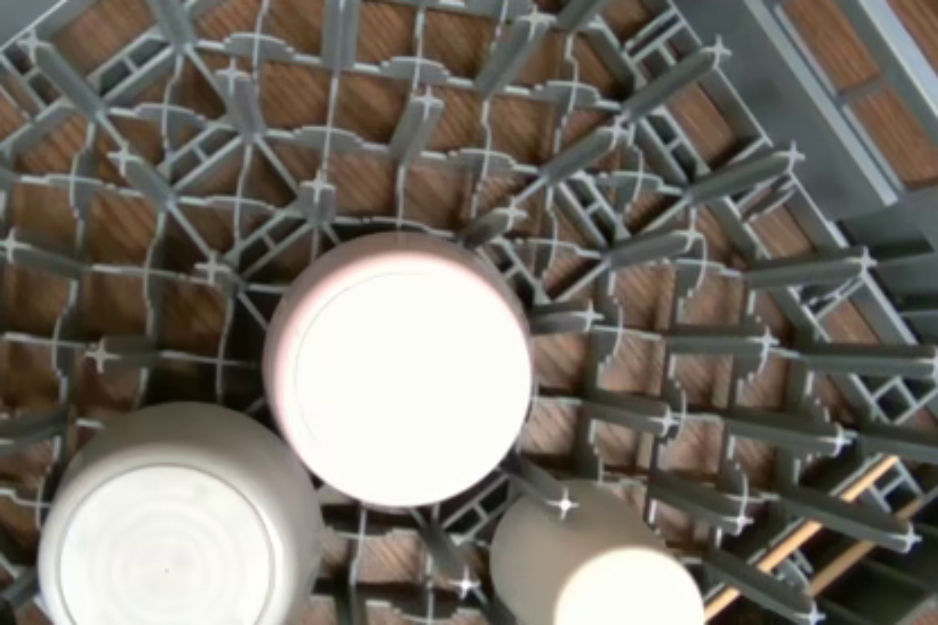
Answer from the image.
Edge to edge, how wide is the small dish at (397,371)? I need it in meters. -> 0.104 meters
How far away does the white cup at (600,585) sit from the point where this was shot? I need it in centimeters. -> 27.2 centimeters
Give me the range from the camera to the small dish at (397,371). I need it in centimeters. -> 27.7 centimeters
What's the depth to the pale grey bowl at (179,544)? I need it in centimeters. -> 27.8 centimeters
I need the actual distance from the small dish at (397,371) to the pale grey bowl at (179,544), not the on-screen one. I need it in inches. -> 4.2 inches
